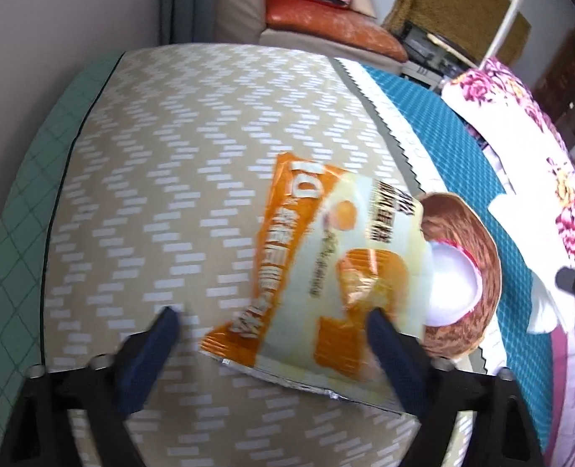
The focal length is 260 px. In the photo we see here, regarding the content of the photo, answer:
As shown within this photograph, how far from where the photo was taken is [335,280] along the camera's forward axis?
10.8 cm

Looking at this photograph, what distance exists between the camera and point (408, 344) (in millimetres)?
79

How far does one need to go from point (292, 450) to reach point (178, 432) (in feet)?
0.189

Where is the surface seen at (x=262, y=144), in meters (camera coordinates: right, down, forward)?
(-0.018, -0.068, 0.185)

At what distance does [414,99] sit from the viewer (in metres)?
0.319

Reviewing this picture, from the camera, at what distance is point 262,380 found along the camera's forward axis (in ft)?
0.365

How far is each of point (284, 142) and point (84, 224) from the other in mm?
156

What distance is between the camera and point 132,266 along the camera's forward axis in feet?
0.400

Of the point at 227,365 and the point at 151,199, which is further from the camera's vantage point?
the point at 151,199

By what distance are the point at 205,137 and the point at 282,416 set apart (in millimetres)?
188

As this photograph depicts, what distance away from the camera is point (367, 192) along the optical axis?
127mm

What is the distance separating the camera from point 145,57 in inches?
8.76

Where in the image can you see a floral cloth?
[538, 146]

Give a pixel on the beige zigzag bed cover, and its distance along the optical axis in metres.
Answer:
(178, 146), 0.167 metres

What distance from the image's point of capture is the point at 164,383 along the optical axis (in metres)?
0.098

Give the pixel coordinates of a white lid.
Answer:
(452, 284)

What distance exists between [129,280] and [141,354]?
0.214ft

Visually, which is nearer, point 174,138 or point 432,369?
point 432,369

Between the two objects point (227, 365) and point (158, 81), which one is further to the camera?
point (158, 81)

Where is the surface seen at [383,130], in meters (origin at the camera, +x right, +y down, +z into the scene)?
(0.101, -0.107, 0.239)
